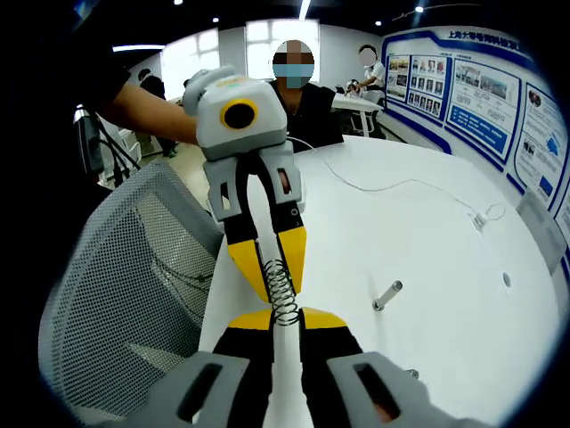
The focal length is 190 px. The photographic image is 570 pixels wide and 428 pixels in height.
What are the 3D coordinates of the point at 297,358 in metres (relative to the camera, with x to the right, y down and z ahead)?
(0.010, 0.149, 0.165)

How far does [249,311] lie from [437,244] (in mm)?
340

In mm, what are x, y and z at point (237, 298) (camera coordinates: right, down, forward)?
(-65, 98, 219)

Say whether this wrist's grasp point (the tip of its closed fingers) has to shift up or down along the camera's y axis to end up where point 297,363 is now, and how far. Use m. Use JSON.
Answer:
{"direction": "down", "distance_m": 0.092}

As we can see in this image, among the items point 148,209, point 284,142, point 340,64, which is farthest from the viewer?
point 340,64

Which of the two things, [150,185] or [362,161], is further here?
[362,161]

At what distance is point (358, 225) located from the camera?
0.312 metres

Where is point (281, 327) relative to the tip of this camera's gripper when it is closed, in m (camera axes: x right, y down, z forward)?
(-0.011, 0.061, 0.067)

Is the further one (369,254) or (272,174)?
(369,254)

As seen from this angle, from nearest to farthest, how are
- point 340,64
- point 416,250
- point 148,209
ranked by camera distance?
point 148,209, point 416,250, point 340,64

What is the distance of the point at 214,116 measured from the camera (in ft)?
0.372

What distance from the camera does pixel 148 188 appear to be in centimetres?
19.6

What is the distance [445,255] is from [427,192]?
217 mm

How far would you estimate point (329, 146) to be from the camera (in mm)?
574

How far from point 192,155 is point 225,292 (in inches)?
119.93

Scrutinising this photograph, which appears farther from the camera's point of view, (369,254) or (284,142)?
(369,254)

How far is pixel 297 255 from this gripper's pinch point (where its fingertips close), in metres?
0.038

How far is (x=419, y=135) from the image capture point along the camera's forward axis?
8.033 ft

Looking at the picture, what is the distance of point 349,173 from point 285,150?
32.6 cm

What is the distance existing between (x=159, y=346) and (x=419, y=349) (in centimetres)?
32.7

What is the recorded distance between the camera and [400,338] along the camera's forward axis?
16.7 centimetres

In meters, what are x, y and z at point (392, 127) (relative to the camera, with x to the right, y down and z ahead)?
(2.295, -2.050, 3.319)

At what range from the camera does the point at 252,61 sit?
3.104 m

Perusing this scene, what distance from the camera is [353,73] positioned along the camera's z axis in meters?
3.146

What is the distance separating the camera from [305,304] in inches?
8.37

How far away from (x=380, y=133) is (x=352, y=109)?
73.6 centimetres

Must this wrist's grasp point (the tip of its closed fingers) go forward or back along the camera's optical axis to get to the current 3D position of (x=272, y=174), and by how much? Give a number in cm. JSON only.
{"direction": "forward", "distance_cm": 2.7}
